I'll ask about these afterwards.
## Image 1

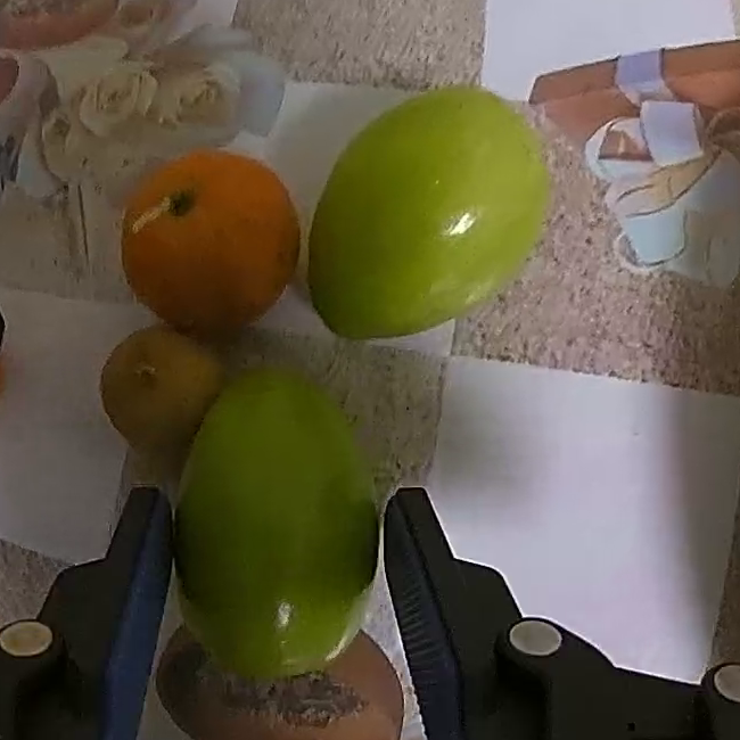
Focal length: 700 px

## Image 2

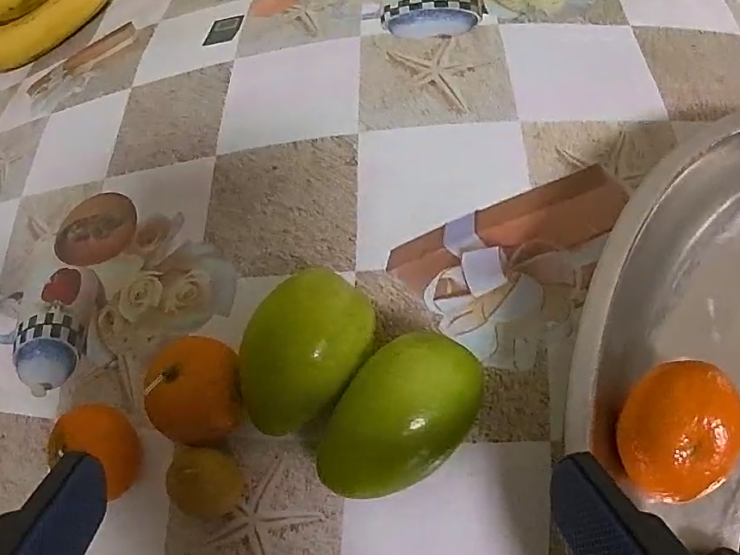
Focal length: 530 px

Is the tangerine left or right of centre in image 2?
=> Right.
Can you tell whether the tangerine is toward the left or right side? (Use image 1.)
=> Left.
